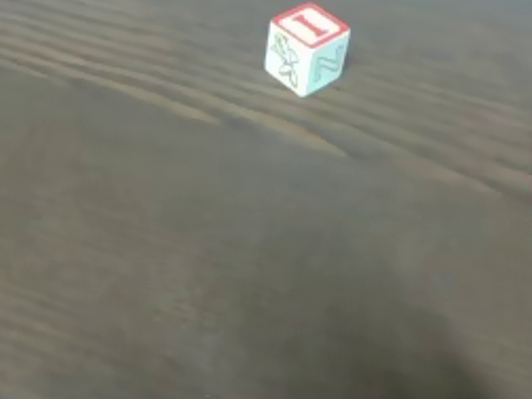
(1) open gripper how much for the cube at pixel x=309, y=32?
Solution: 4.4cm
